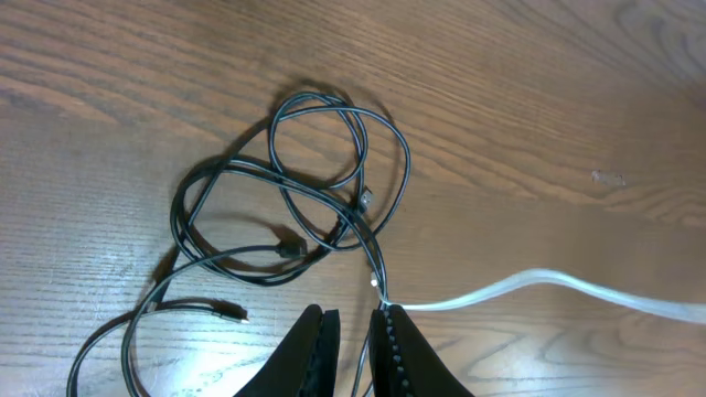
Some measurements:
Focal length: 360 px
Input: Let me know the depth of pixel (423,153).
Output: Close to 0.369 meters.
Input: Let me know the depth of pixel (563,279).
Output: Close to 0.491 meters.
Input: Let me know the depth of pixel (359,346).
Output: Close to 0.366 meters.
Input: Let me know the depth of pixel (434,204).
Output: Close to 0.383 meters.
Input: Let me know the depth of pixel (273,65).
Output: Close to 0.297 meters.
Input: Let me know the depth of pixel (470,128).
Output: Close to 0.391 meters.
